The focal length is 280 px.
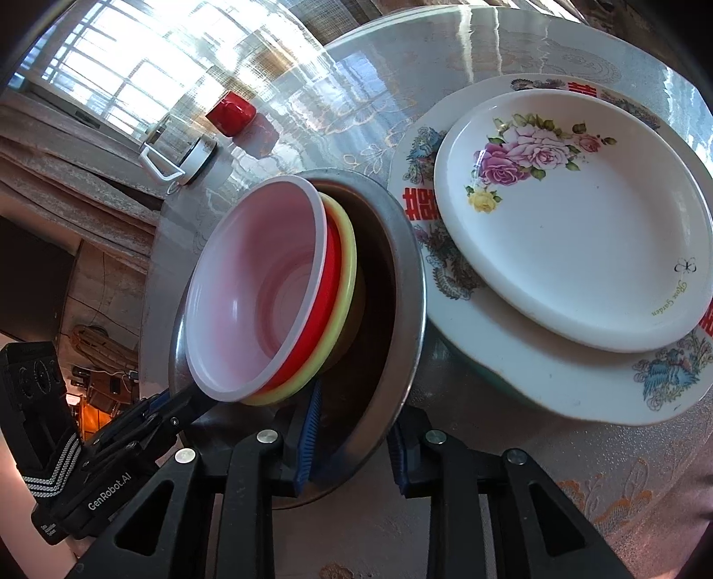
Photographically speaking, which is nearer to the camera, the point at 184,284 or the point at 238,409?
the point at 238,409

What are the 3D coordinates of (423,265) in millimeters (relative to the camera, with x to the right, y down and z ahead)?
(23, -15, 85)

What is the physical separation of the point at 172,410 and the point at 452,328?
0.483 ft

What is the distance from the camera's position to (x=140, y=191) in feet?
2.328

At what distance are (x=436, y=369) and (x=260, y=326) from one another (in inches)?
4.21

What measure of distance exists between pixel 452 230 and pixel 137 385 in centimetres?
194.8

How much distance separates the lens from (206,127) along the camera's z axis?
0.740 metres

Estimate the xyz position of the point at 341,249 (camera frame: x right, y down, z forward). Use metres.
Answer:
(-0.004, -0.024, 0.103)

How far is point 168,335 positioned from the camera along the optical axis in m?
0.295

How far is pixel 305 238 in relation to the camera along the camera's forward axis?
14.8 cm

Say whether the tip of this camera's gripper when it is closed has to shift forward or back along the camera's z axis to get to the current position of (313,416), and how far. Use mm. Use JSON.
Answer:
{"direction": "back", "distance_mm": 37}

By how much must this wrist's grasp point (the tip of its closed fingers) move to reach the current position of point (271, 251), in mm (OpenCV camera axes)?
(-50, -73, 32)

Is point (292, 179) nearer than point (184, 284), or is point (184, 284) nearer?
point (292, 179)

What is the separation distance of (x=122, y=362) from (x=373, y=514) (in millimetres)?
1931

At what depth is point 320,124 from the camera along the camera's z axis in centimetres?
26.9

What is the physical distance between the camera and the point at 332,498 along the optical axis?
12.6 cm

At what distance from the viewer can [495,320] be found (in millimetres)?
83

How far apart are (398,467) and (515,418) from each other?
0.063 meters

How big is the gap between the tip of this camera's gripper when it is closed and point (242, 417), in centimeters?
7.5

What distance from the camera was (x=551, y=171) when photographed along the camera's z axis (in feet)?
0.327

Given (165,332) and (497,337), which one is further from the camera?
(165,332)

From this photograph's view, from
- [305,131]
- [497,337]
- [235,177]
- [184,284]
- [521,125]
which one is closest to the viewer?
[497,337]

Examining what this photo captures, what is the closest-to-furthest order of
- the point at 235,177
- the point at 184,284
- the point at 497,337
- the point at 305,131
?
the point at 497,337 < the point at 305,131 < the point at 184,284 < the point at 235,177

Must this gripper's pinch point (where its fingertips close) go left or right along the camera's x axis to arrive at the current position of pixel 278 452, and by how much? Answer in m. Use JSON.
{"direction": "left", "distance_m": 0.023}

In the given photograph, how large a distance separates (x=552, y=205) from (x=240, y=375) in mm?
183

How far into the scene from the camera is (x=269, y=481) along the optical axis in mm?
64

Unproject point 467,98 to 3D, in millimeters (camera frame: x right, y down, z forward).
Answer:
(70, -128, 116)
